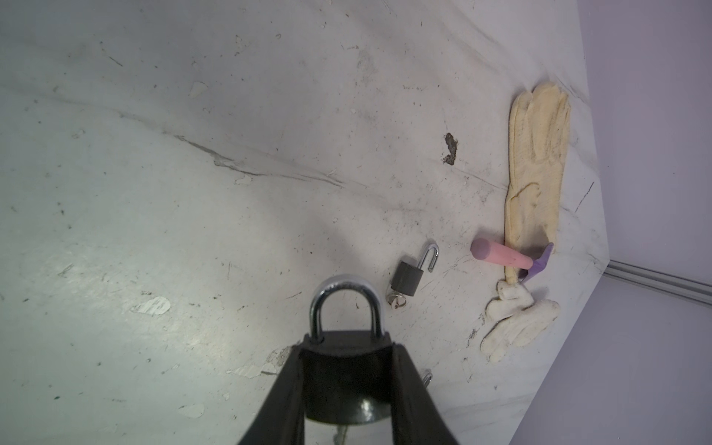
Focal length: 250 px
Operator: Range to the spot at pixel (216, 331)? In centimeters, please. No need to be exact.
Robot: 18 cm
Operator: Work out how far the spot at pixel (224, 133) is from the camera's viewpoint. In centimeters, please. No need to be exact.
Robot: 16 cm
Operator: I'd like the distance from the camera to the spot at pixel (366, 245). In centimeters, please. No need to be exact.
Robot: 23 cm
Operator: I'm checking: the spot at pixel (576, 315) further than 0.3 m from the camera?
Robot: Yes
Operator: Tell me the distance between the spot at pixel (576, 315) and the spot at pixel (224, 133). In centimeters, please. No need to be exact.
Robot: 76 cm
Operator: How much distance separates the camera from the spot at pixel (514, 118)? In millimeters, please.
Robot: 294 mm
